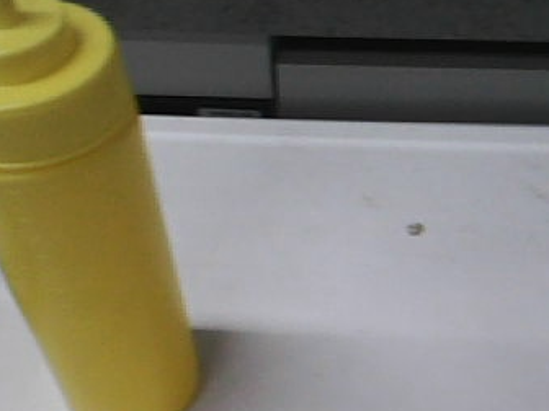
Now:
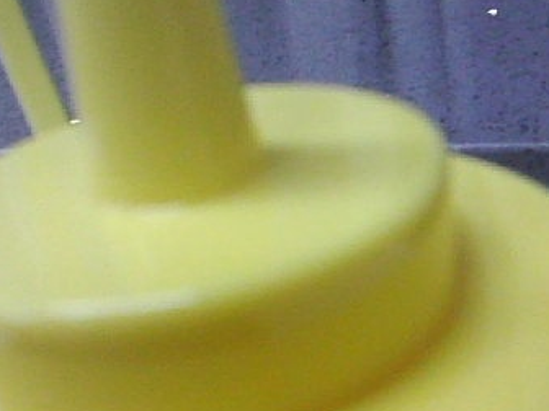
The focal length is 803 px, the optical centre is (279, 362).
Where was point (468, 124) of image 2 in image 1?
out of view
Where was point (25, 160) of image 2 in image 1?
out of view
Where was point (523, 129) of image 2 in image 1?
out of view
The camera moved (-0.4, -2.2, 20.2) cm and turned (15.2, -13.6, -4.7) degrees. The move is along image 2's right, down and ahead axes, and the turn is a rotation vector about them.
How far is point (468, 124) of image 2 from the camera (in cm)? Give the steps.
Same point in image 1: out of view, so can't triangulate
Depth ≈ 27.7 cm
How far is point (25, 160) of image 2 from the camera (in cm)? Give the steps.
Same point in image 1: out of view, so can't triangulate
Depth ≈ 6.0 cm
